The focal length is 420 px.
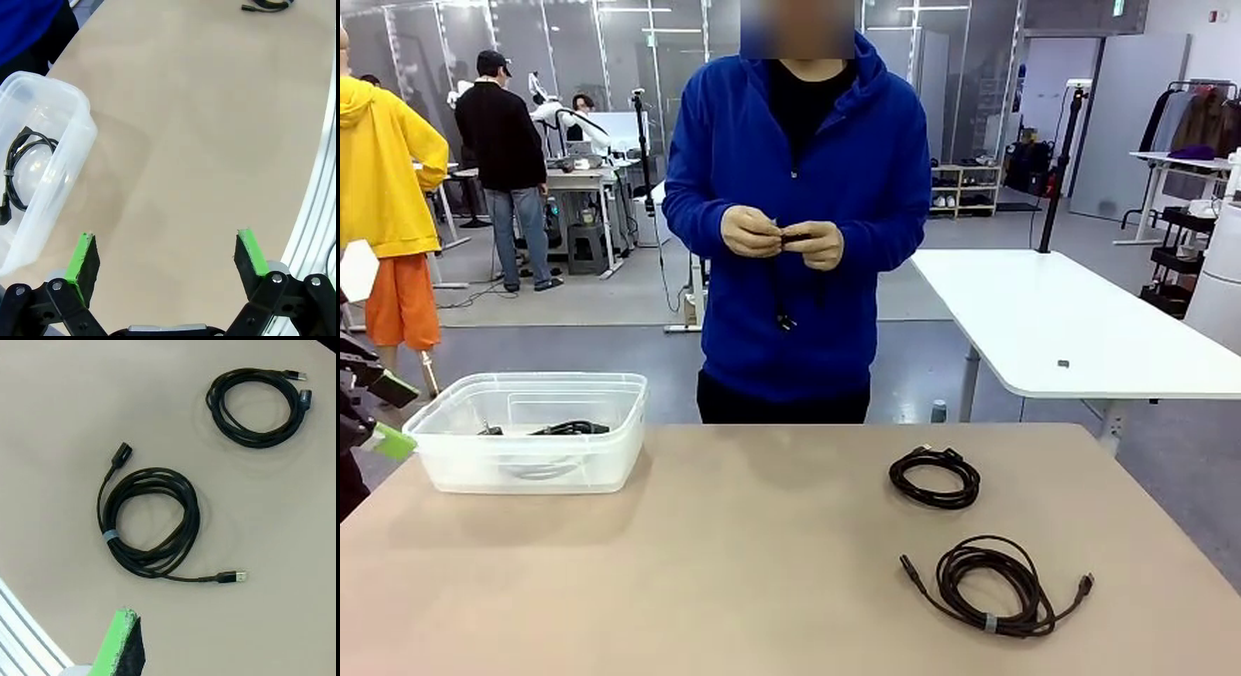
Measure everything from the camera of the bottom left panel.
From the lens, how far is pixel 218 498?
0.536m

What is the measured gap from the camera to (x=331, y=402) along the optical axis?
0.580 metres

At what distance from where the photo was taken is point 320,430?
0.563m

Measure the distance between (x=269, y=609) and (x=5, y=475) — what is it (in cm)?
40.3

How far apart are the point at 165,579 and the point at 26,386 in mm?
381

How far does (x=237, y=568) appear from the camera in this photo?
0.501 metres

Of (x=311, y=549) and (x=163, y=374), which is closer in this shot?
(x=311, y=549)

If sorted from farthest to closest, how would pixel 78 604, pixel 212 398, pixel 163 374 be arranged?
pixel 163 374, pixel 212 398, pixel 78 604

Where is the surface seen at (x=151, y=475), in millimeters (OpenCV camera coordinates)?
(-21, -41, 543)

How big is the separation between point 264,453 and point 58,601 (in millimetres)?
334

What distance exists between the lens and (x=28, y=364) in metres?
0.650

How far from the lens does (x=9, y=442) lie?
0.595m

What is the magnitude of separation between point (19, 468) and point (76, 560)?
16.7 cm

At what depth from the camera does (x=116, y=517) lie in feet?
1.741

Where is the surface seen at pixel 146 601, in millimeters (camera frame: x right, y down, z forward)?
(-28, 112, 495)

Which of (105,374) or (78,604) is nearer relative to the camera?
(78,604)

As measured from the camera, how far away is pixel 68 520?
0.541m

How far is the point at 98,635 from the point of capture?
48.4 centimetres

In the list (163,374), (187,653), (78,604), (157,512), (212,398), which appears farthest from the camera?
(163,374)

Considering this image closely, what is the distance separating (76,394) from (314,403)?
14.17 inches

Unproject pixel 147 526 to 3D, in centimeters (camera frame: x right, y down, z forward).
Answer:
(-2.7, 2.3, 53.0)

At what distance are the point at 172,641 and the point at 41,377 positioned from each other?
0.449 meters

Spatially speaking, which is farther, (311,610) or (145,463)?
(145,463)
